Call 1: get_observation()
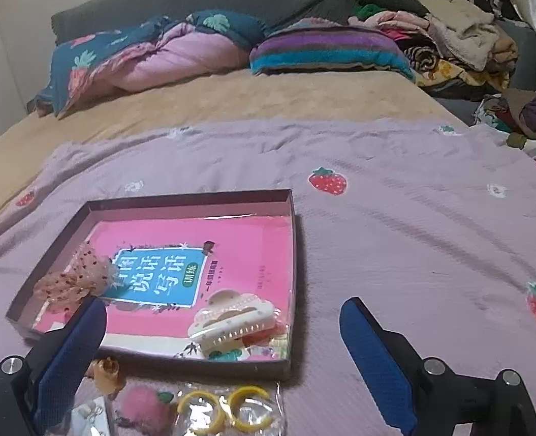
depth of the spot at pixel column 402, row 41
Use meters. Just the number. 1.228
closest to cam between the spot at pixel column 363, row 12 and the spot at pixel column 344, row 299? spot at pixel column 344, row 299
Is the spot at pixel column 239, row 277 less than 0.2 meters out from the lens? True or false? false
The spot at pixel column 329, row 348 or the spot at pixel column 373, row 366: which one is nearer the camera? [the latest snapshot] spot at pixel column 373, row 366
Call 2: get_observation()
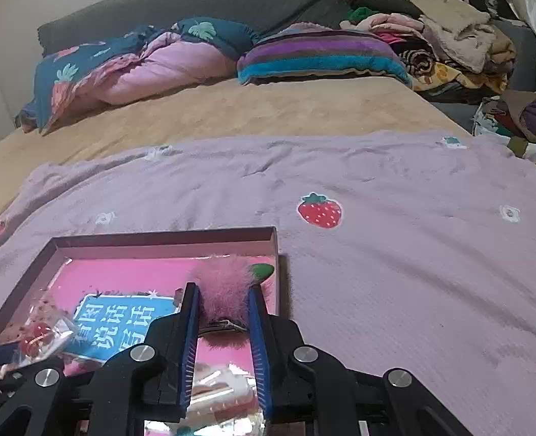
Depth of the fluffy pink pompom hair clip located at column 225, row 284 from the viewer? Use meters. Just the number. 0.126
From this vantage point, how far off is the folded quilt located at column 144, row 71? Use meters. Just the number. 1.056
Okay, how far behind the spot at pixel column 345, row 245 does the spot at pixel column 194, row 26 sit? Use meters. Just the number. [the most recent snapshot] 0.712
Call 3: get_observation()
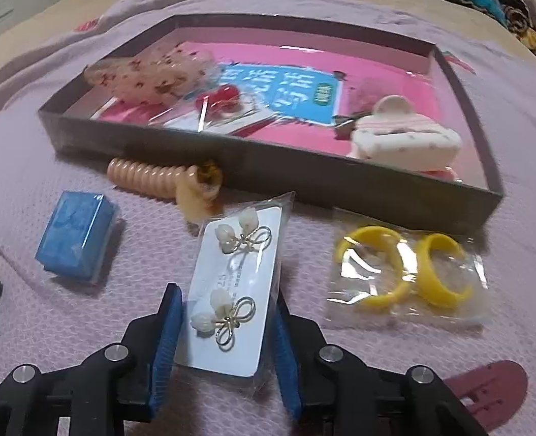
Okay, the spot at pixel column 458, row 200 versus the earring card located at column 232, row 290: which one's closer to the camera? earring card located at column 232, row 290
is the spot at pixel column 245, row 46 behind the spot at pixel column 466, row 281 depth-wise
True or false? true
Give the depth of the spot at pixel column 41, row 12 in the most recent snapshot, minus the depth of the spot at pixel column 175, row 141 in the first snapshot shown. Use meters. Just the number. 0.270
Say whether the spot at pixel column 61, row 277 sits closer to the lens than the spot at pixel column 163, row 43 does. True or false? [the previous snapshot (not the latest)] true
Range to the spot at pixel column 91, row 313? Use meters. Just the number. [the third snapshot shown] 0.122
